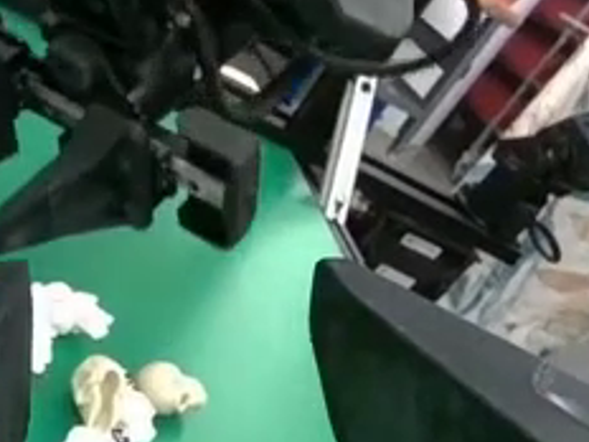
1. what is distance of the point at 62,402 to the camera
343 mm
2. Report the point-to-point distance between the point at 470,118 and the point at 62,402.
3738 mm
3. Which is closer to the camera if you compare the point at 470,118 and the point at 194,171?
the point at 194,171
4. Can you tell how far the point at 82,377 is from the camera?
349 mm
5. depth of the point at 511,402
74 mm
6. Is the point at 506,64 farther from the camera than the point at 417,280, or is it the other way around?
the point at 506,64
7. What is the true 3D distance from the point at 82,377 to the point at 506,64?
3833 mm
